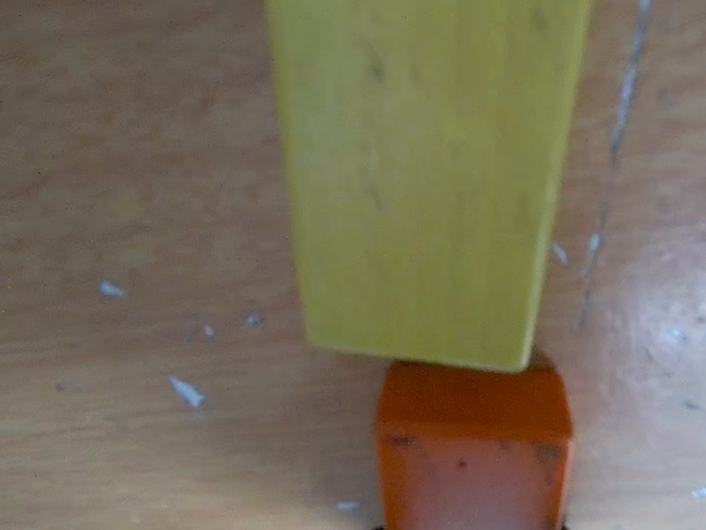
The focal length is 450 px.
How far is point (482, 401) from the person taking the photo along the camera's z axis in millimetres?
61

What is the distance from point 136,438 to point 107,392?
0.037 ft

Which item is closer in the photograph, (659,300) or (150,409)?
(659,300)

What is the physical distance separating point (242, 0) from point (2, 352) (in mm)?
73

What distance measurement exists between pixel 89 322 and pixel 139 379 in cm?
1.2

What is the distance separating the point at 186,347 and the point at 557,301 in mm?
61

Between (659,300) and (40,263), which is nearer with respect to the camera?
(659,300)

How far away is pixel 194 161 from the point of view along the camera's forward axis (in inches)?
2.61

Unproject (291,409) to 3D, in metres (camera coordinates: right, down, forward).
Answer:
(-0.010, 0.025, 0.083)

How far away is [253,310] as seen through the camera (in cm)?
7.5

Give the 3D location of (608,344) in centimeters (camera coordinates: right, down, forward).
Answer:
(3.9, 1.1, 6.1)

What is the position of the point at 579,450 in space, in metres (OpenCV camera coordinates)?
(0.040, 0.031, 0.071)

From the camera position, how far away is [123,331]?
0.275 feet

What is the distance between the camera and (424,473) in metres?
0.064

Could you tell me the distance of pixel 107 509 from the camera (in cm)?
11.1

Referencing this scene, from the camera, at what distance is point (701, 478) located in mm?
67

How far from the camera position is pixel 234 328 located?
0.255 feet

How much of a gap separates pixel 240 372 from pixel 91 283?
25 millimetres

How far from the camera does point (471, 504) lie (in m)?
0.064

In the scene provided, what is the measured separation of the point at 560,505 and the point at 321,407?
4.3cm

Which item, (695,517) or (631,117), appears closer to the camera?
(631,117)
